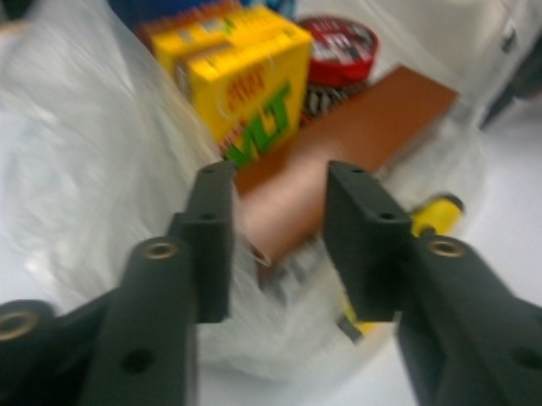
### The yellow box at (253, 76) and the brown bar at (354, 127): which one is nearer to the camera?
the yellow box

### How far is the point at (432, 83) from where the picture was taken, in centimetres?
approx. 25.2 centimetres

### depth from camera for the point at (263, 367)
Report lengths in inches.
approx. 6.6 inches

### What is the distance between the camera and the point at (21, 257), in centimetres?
approx. 20.6 centimetres

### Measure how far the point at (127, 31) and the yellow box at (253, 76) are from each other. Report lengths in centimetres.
approx. 6.3 centimetres

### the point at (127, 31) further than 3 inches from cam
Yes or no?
yes

